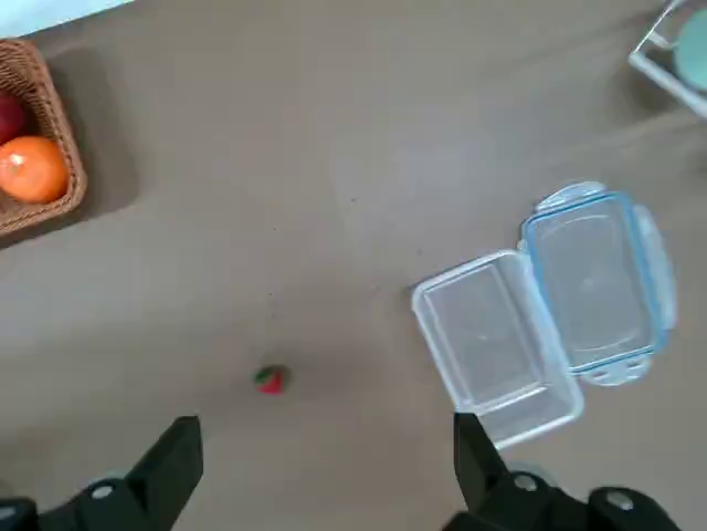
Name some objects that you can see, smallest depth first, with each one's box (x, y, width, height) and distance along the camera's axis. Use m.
1. orange fruit: [0, 136, 68, 68]; 0.470 m
2. white rack: [629, 0, 78, 118]; 0.479 m
3. brown wicker basket: [0, 39, 86, 197]; 0.486 m
4. clear plastic lid: [523, 190, 142, 183]; 0.507 m
5. clear plastic lid: [413, 251, 170, 196]; 0.522 m
6. small red strawberry: [254, 366, 31, 29]; 0.527 m

